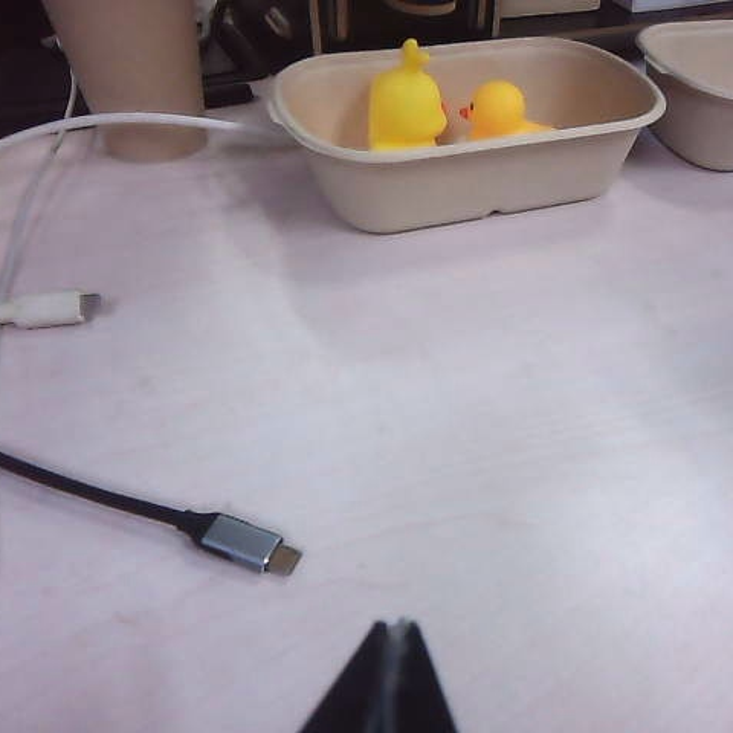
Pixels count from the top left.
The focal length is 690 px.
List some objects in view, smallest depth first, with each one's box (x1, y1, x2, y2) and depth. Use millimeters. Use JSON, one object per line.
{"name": "brown paper cup", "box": [44, 0, 206, 162], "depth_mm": 320}
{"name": "yellow rubber duck", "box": [368, 38, 447, 151], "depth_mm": 336}
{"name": "yellow rubber duck", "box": [460, 79, 554, 140], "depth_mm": 344}
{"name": "beige rectangular container", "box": [270, 38, 664, 232], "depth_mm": 377}

